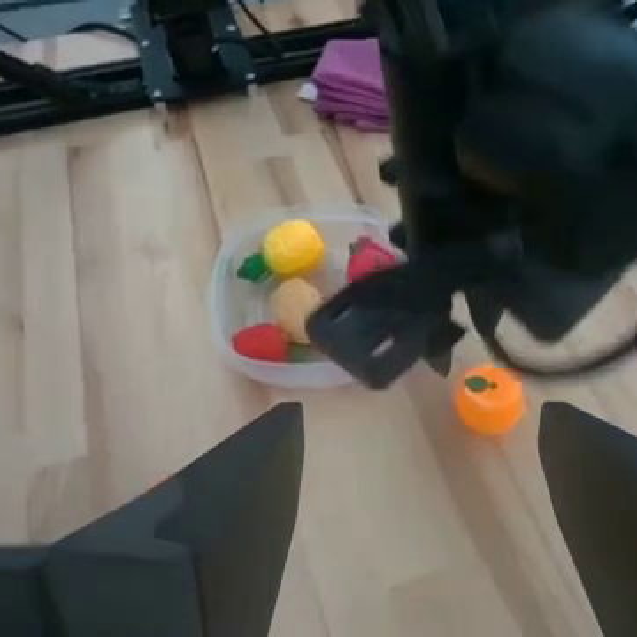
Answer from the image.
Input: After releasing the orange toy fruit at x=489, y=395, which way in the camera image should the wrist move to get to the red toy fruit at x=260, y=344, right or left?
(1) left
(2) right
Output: (1) left
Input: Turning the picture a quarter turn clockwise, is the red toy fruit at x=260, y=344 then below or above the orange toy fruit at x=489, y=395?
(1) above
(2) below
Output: (1) above
